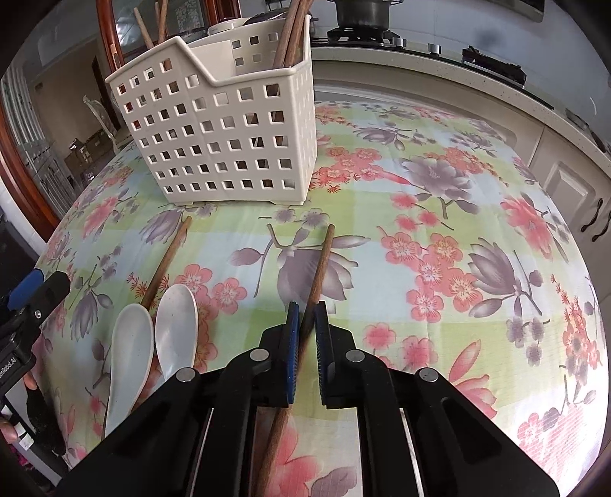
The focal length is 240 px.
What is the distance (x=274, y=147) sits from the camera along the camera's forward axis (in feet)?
0.478

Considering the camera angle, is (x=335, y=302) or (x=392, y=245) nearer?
(x=335, y=302)

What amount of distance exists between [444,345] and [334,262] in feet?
0.291

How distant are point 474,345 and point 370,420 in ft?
0.344

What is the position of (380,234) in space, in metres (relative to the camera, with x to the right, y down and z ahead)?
(0.053, -0.013, 0.166)

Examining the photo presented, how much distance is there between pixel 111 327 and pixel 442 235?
272 millimetres

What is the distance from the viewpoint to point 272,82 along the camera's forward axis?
0.351 feet

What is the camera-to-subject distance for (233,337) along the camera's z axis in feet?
0.423

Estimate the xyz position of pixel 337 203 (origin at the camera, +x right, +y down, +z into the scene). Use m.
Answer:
(0.025, -0.040, 0.189)

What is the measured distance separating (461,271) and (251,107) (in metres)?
0.176

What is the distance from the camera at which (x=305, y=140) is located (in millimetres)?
163

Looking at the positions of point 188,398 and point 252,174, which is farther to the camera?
point 252,174

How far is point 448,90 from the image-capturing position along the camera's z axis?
0.377m

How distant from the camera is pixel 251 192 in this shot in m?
0.182

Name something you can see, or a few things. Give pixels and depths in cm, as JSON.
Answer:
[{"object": "cream perforated utensil caddy", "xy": [228, 129], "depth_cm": 13.6}, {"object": "wooden chopstick", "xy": [320, 263], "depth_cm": 15.2}, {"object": "floral tablecloth", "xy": [438, 237], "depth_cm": 16.0}]

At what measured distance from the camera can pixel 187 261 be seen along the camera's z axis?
16.6 centimetres

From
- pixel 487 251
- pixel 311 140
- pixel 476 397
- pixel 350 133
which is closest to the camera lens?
pixel 476 397

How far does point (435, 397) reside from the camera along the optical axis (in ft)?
0.176
